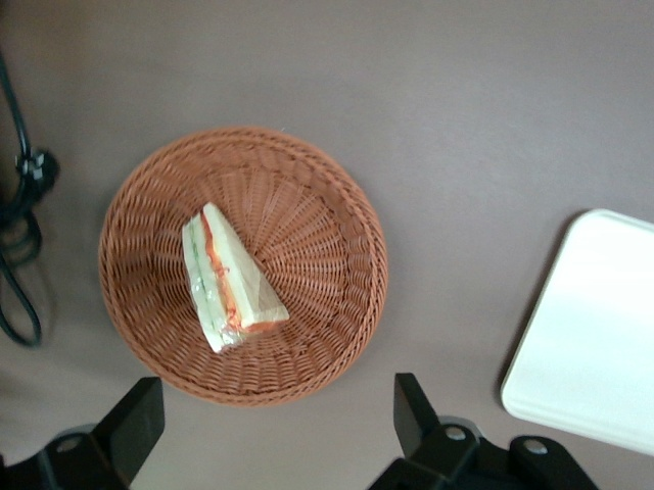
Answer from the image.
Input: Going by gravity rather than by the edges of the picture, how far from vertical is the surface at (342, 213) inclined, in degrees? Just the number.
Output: 27
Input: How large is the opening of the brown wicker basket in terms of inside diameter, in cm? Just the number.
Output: 27.3
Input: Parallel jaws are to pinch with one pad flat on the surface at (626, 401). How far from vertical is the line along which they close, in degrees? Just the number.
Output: 1
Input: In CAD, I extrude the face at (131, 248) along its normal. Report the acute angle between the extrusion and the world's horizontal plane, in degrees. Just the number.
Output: 28
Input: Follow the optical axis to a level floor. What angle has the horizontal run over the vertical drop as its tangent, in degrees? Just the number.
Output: 11
